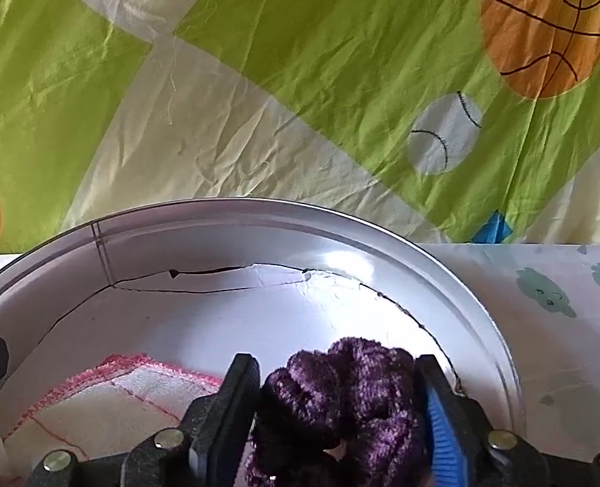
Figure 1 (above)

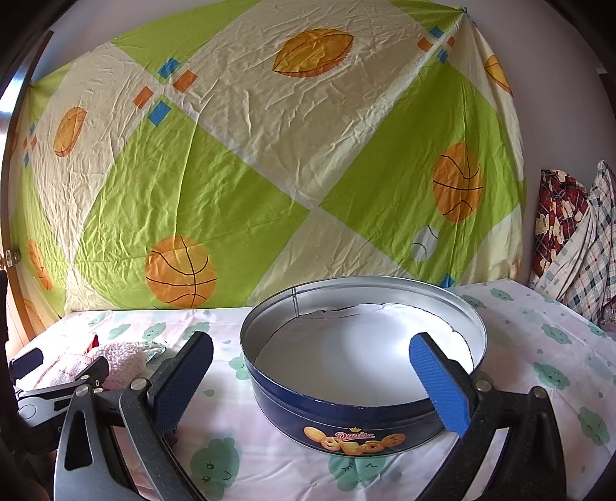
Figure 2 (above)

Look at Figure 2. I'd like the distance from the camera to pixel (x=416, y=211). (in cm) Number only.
40.4
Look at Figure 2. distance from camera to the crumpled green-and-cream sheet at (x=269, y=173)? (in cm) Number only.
34.3
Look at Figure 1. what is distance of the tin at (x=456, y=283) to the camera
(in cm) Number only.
17.2
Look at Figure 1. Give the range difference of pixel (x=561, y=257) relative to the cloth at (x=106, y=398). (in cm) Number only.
15.6
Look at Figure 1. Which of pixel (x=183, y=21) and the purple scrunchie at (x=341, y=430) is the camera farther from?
pixel (x=183, y=21)
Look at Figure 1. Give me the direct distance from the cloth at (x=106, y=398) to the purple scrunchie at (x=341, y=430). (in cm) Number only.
12.1
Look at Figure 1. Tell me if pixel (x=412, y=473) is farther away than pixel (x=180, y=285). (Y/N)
N
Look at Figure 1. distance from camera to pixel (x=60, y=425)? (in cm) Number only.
13.5
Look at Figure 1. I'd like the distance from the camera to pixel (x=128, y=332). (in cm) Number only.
23.0
